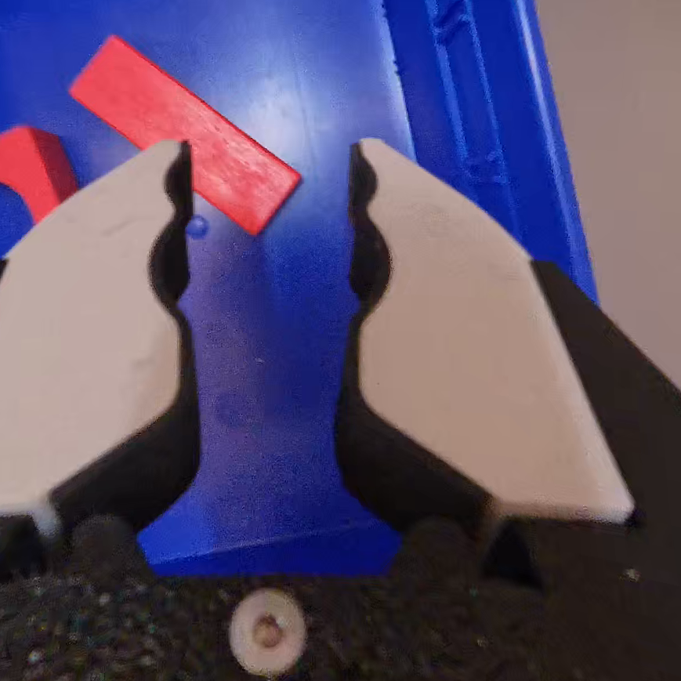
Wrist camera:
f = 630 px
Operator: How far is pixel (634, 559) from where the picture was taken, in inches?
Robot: 2.6 in
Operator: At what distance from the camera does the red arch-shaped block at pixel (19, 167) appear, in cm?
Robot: 20.8 cm
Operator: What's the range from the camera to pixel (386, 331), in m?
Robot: 0.084 m
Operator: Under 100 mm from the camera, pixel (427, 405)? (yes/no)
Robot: yes
